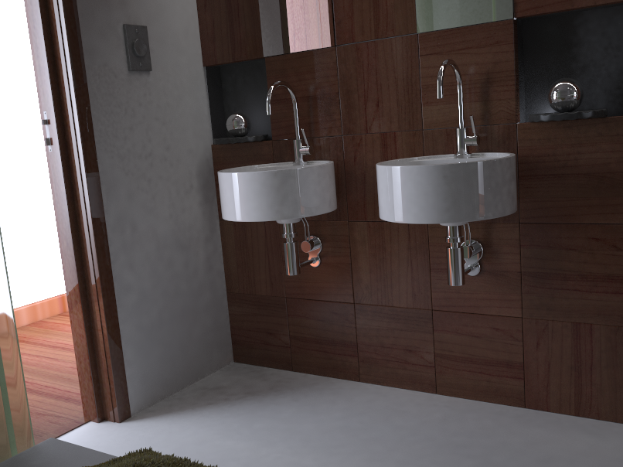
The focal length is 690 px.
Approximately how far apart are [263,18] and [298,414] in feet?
4.83

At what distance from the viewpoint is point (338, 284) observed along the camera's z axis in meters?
2.64

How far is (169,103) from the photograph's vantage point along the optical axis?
8.68 ft

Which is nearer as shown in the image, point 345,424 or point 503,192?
point 503,192

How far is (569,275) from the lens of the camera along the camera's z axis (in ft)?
7.13

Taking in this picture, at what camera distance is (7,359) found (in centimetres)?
126

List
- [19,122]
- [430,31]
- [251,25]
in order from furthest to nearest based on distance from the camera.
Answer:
[19,122] → [251,25] → [430,31]

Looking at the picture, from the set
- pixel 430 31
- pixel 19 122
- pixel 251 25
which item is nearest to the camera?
pixel 430 31

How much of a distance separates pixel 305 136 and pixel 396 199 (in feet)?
2.07

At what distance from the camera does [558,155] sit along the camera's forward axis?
2.13 metres

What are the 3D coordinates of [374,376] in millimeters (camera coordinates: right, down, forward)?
(241, 546, 2628)

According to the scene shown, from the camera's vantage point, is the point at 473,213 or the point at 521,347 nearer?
the point at 473,213

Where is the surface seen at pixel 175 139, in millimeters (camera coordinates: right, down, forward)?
(-532, -368, 2677)

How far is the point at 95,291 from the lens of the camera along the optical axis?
239cm

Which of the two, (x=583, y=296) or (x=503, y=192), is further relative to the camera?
(x=583, y=296)

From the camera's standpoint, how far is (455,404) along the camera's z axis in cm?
240

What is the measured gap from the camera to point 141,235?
2.53m

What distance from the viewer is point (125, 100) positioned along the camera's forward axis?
96.7 inches

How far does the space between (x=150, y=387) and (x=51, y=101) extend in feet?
3.62

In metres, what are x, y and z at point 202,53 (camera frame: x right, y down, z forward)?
(-0.45, -0.73, 2.79)

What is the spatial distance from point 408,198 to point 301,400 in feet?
3.19

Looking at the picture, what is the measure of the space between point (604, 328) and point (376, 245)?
806mm

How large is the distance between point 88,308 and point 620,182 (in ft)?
5.89
